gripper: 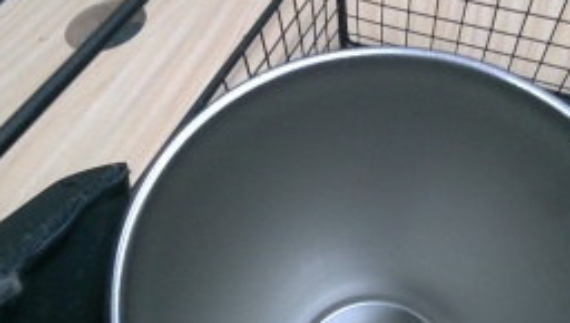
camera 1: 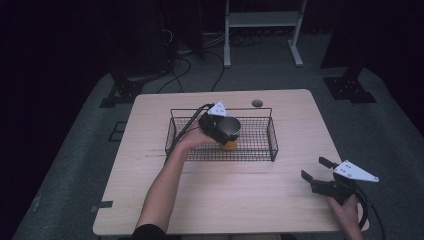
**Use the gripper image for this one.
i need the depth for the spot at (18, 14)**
about 32.3 cm

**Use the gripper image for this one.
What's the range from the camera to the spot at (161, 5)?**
about 30.8 cm

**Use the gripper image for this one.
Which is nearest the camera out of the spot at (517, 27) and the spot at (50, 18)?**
the spot at (517, 27)

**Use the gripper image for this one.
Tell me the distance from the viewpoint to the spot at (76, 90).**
about 27.3 cm

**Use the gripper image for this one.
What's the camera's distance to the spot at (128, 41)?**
about 29.2 cm

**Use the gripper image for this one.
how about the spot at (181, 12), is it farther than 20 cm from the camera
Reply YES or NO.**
YES

